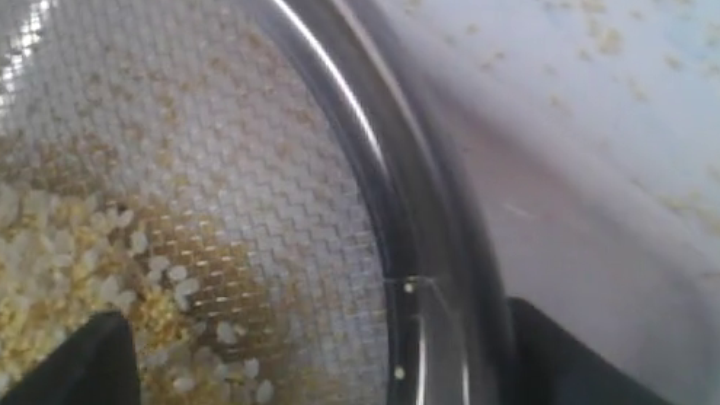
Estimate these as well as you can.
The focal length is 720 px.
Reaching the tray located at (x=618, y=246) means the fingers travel 5.5 centimetres to the right, 1.8 centimetres up and 1.2 centimetres forward.
